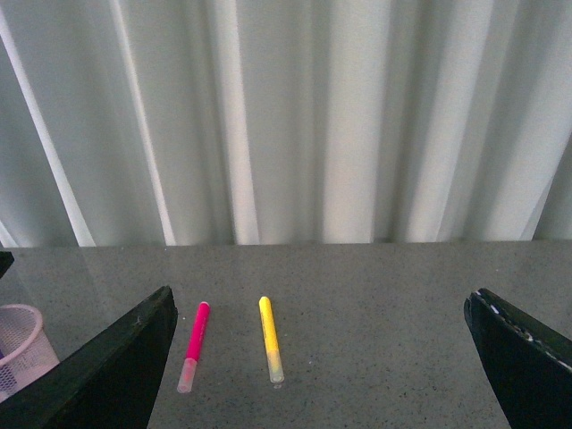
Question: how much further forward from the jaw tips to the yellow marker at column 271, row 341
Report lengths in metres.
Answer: 0.23 m.

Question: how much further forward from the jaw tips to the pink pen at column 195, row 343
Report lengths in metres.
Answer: 0.23 m.

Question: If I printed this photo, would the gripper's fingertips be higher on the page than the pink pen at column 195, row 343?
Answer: Yes.

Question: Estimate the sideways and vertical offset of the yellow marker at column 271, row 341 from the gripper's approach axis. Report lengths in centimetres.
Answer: 3 cm to the left; 29 cm down.

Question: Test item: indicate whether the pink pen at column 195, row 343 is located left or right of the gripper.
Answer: Left.

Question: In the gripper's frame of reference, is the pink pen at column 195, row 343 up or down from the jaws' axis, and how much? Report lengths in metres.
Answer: 0.29 m down.

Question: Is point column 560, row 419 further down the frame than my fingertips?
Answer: Yes.

